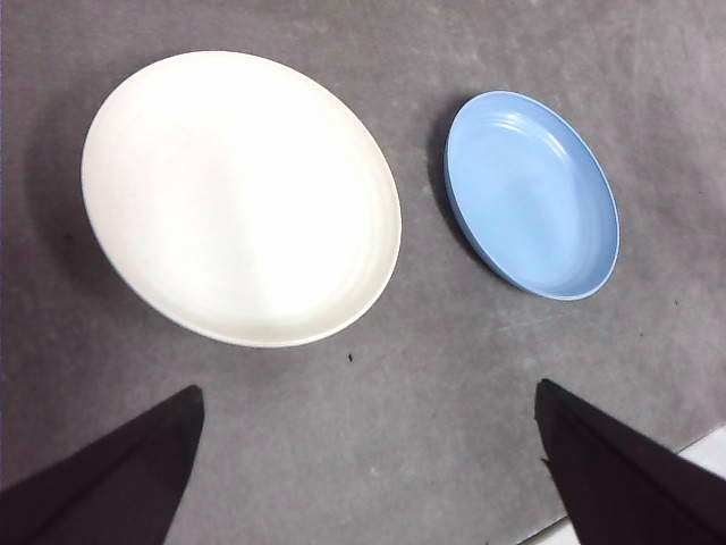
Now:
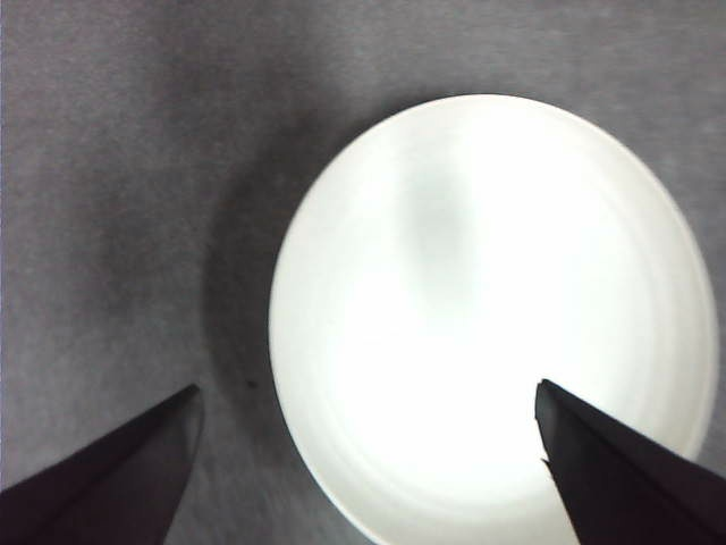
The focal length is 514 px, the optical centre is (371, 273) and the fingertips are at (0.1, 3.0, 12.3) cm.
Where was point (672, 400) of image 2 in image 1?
[378, 261]
